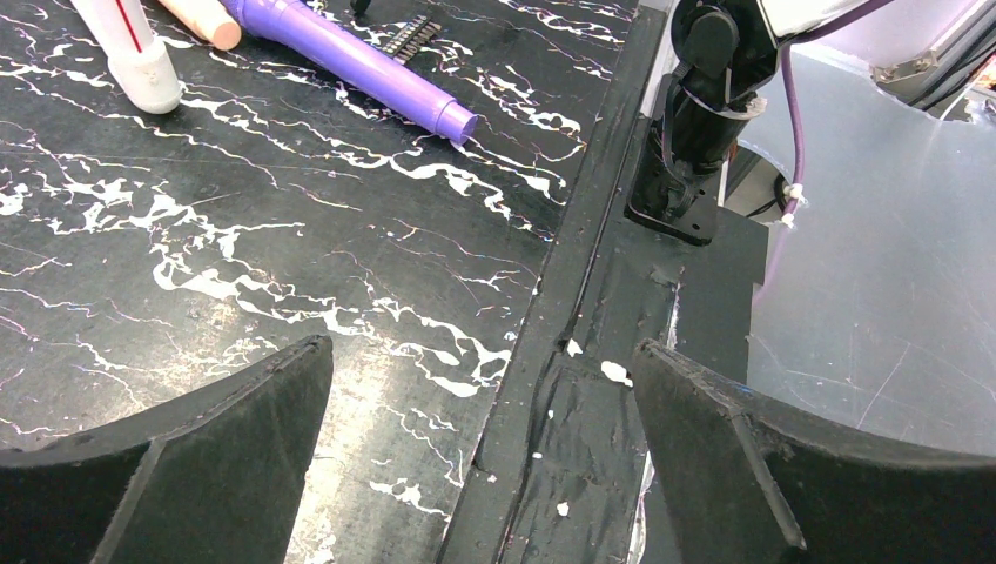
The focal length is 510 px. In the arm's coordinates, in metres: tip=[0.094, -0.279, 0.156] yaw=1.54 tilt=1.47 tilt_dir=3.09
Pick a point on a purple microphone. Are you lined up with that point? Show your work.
Purple microphone: at (330, 41)
Going straight down, the gripper lands at: (435, 470)
Offset right in the image ~ -0.102 m
Offset up in the image ~ 0.306 m
Image right, in the arm's axes = (cos(yaw), sin(yaw)) = (cos(1.54), sin(1.54)) = (0.031, 1.000)
Image up, in the arm's axes = (-sin(yaw), cos(yaw)) = (-1.000, 0.031)
Move = offset right * image right + offset up * image up = -0.102 * (0.031, 1.000) + 0.306 * (-1.000, 0.031) = (-0.309, -0.093) m
New position = tip + move = (0.094, -0.279) + (-0.309, -0.093) = (-0.215, -0.372) m
Length of the move = sqrt((-0.309)**2 + (-0.093)**2) = 0.323 m
Lined up (within 0.02 m)? 0.323 >= 0.02, so no
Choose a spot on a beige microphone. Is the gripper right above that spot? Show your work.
Beige microphone: at (219, 29)
Going straight down, the gripper lands at: (435, 470)
Offset right in the image ~ -0.191 m
Offset up in the image ~ 0.317 m
Image right, in the arm's axes = (cos(yaw), sin(yaw)) = (cos(1.54), sin(1.54)) = (0.031, 1.000)
Image up, in the arm's axes = (-sin(yaw), cos(yaw)) = (-1.000, 0.031)
Move = offset right * image right + offset up * image up = -0.191 * (0.031, 1.000) + 0.317 * (-1.000, 0.031) = (-0.323, -0.181) m
New position = tip + move = (0.094, -0.279) + (-0.323, -0.181) = (-0.229, -0.460) m
Length of the move = sqrt((-0.323)**2 + (-0.181)**2) = 0.370 m
Lined up (within 0.02 m)? 0.370 >= 0.02, so no
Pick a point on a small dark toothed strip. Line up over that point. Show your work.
Small dark toothed strip: at (419, 28)
Going straight down, the gripper lands at: (435, 470)
Offset right in the image ~ -0.039 m
Offset up in the image ~ 0.386 m
Image right, in the arm's axes = (cos(yaw), sin(yaw)) = (cos(1.54), sin(1.54)) = (0.031, 1.000)
Image up, in the arm's axes = (-sin(yaw), cos(yaw)) = (-1.000, 0.031)
Move = offset right * image right + offset up * image up = -0.039 * (0.031, 1.000) + 0.386 * (-1.000, 0.031) = (-0.387, -0.027) m
New position = tip + move = (0.094, -0.279) + (-0.387, -0.027) = (-0.293, -0.306) m
Length of the move = sqrt((-0.387)**2 + (-0.027)**2) = 0.388 m
Lined up before moving (within 0.02 m)? 0.388 >= 0.02, so no
